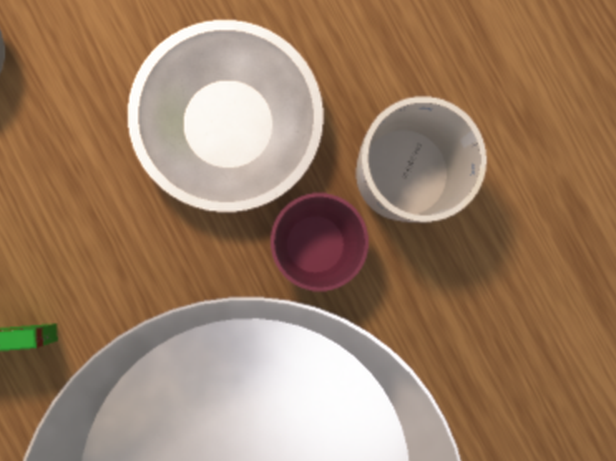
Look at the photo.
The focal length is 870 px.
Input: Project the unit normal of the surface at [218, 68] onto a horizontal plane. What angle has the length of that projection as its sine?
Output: ~36°
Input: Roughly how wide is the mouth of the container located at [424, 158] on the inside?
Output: ~5.5 cm
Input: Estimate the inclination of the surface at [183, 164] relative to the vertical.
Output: ~50°
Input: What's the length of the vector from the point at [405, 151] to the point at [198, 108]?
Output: ~11.5 cm
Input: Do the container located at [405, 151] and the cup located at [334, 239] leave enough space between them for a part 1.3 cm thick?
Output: no
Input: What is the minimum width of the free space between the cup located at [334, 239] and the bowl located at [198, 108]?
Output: ~0.8 cm
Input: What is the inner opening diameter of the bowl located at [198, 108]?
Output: ~9.0 cm
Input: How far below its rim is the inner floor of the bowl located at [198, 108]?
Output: ~2.6 cm
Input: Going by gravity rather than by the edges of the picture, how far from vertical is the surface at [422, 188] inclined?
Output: ~90°
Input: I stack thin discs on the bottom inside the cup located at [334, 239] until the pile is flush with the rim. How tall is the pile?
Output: ~3.5 cm
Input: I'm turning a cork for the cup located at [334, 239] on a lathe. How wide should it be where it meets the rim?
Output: ~4.6 cm
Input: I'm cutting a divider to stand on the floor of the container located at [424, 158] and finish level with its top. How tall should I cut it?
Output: ~5.9 cm
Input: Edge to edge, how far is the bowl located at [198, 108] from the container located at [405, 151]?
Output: ~2.2 cm
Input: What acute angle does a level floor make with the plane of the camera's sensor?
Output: ~4°
